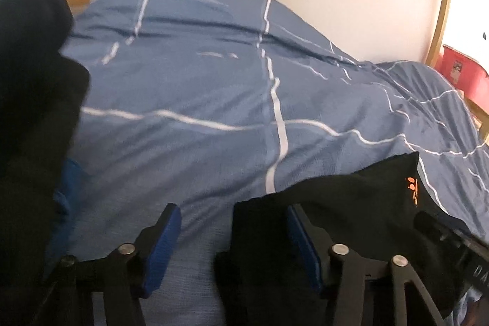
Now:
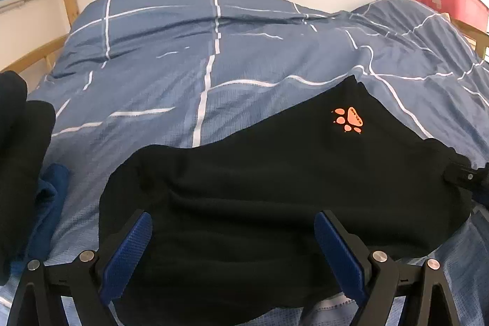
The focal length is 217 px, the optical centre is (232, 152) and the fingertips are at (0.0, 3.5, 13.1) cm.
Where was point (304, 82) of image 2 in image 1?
[361, 139]
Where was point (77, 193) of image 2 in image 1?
[102, 215]
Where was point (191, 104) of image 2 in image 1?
[267, 134]
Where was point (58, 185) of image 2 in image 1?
[69, 194]
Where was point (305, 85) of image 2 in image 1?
[362, 142]
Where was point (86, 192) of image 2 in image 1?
[119, 218]
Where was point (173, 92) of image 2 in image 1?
[239, 109]
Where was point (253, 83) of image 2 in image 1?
[324, 128]
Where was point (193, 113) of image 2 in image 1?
[275, 148]
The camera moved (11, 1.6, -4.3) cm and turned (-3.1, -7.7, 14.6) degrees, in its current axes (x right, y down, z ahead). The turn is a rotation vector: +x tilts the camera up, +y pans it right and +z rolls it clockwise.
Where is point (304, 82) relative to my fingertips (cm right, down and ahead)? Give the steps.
Same point in image 1: (361, 139)
Lens distortion: too large to triangulate
Depth ≈ 29.2 cm
Right of the camera ≈ 10.5 cm
Down from the camera ≈ -10.2 cm
Offset = (right, down, depth) - fingertips = (10.5, -10.2, 29.2) - (0.0, 3.5, 13.1) = (10.5, -13.7, 16.1) cm
Between the fingers? no
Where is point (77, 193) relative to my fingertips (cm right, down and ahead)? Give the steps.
Same point in image 1: (102, 215)
Lens distortion: too large to triangulate
Depth ≈ 19.6 cm
Right of the camera ≈ -17.5 cm
Down from the camera ≈ 4.6 cm
Offset = (right, down, depth) - fingertips = (-17.5, 4.6, 19.6) - (0.0, 3.5, 13.1) = (-17.5, 1.1, 6.5) cm
Between the fingers? no
